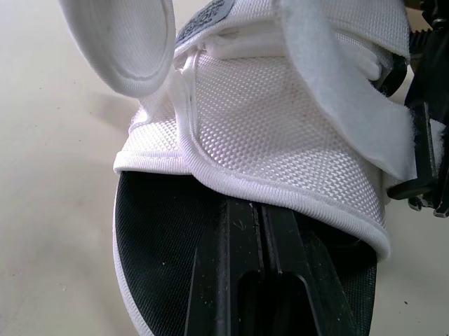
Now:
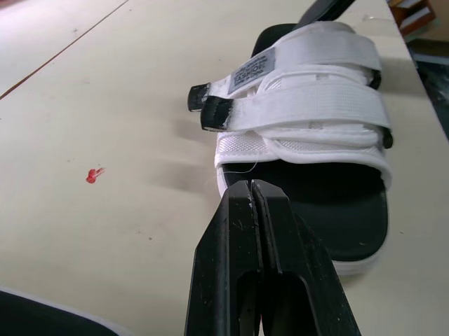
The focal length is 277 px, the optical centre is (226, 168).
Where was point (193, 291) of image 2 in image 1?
on the gripper
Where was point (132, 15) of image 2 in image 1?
out of view
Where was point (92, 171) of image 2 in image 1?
out of view
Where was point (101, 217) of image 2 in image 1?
out of view
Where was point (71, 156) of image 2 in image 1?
out of view
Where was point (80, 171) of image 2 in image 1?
out of view
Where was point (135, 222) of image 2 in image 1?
out of view
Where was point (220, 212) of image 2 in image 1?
on the gripper
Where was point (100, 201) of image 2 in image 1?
out of view
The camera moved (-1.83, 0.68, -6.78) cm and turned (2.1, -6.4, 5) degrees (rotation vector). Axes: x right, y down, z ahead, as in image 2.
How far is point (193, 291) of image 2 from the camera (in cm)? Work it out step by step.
In image 1: it moves with the camera, so can't triangulate
Estimated depth ~ 5.7 cm
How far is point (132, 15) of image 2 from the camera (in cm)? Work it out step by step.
In image 1: out of view, so can't triangulate
Estimated depth ~ 36.7 cm
